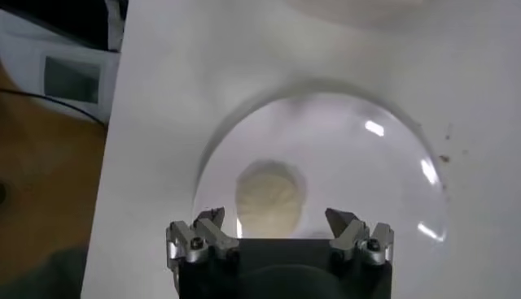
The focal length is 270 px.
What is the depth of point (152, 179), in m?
0.34
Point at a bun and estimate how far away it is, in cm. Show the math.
Pixel: (270, 197)
Edge pixels: (235, 199), (304, 199)
Apparent size = 304 − 235 = 69 px
True size ≈ 8.8 cm
Depth = focal length × true size / apparent size = 270 × 8.8 / 69 = 34.4 cm
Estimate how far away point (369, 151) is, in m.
0.35
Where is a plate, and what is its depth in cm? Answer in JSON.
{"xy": [367, 179], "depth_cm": 34.9}
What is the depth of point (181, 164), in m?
0.34
